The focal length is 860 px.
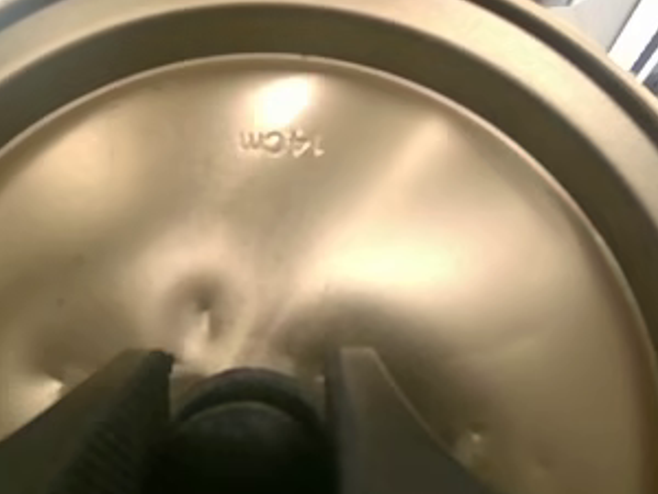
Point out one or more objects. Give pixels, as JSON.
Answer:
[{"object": "gold lid", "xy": [284, 154]}]

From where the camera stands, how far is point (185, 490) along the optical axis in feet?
0.393

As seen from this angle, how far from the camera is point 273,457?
11.9cm

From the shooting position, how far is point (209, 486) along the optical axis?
119 mm

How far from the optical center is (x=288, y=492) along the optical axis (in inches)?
4.69
